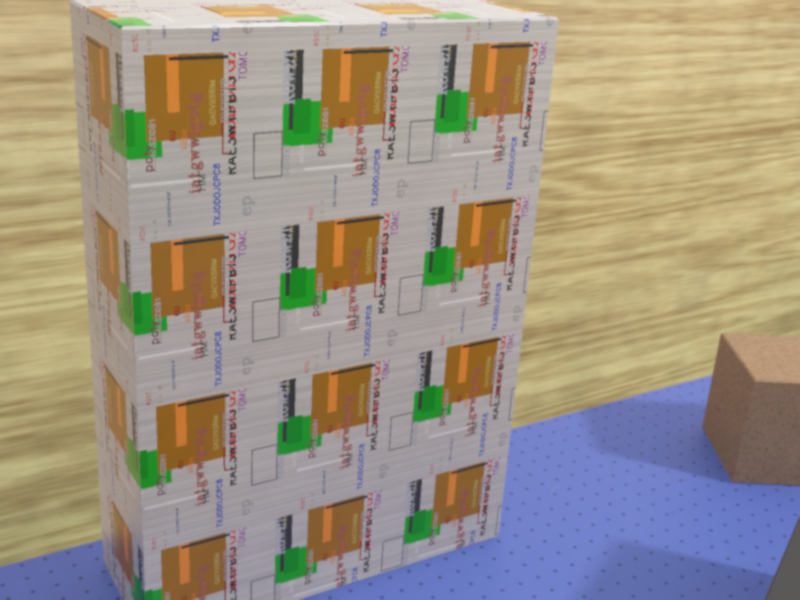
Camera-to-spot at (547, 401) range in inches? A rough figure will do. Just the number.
41

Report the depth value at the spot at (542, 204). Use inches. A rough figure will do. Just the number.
37

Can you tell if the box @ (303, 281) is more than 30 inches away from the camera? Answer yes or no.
No

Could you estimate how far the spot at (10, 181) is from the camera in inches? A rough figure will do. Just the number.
27

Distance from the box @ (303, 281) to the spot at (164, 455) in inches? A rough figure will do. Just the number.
3

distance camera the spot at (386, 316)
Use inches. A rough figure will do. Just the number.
15

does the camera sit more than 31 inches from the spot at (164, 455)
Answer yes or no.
No

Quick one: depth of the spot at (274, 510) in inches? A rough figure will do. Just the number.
16

